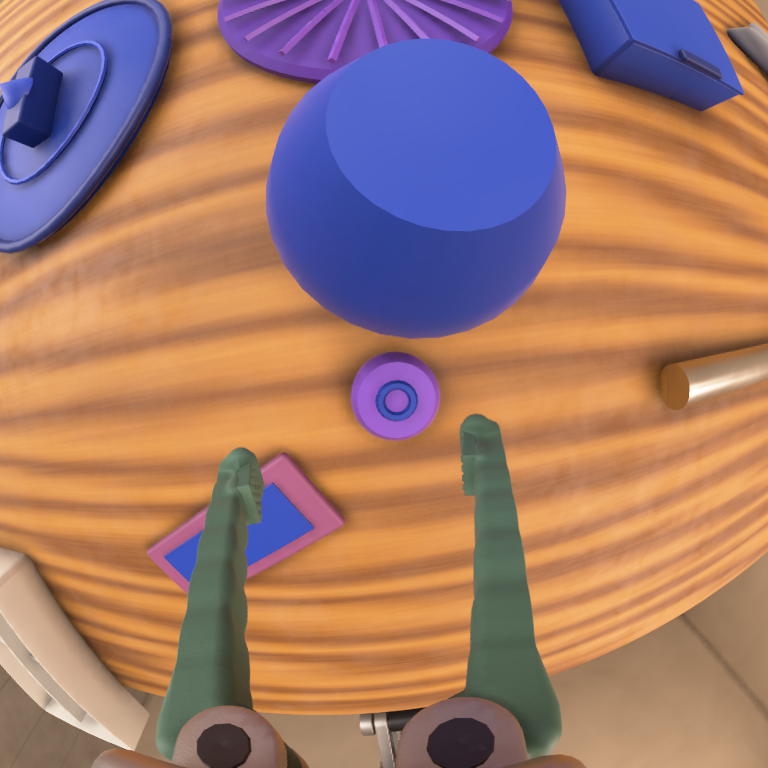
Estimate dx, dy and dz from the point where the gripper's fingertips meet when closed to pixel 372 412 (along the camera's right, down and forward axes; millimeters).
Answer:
(5, -17, 48)

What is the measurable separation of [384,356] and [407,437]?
0.053 m

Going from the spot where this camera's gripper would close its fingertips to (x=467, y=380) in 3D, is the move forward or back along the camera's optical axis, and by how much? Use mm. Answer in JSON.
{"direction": "forward", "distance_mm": 66}

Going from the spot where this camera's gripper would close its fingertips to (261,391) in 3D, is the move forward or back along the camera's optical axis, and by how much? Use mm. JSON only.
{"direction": "forward", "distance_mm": 61}

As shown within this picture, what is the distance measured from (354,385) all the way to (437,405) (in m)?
0.053

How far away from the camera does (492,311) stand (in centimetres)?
7.2

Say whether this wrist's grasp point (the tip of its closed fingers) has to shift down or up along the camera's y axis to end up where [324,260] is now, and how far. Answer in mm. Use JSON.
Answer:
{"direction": "up", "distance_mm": 56}

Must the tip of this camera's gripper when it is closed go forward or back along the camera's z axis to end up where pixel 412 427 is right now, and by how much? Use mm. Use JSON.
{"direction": "forward", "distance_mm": 52}

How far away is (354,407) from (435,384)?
0.052 meters

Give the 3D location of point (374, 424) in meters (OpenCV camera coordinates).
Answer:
(-0.006, 0.025, 0.220)

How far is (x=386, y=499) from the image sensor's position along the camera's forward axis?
0.822ft

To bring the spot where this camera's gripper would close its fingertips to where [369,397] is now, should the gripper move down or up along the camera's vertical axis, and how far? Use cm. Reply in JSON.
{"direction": "up", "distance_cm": 2.6}

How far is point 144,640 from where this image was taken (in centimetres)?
28.3

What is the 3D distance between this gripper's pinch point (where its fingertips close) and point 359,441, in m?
0.071

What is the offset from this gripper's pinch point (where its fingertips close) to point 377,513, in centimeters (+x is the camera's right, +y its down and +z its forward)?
(0.7, 6.1, 8.3)

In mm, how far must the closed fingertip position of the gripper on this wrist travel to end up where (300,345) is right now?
91

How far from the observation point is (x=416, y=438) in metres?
0.242

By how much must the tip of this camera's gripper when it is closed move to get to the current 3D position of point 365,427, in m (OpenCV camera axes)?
(0.000, -0.007, 0.054)

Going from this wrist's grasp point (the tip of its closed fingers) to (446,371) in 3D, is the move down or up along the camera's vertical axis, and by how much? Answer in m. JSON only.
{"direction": "up", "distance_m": 0.042}

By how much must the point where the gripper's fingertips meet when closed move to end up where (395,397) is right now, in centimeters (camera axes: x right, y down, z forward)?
(1.9, -2.6, 4.7)
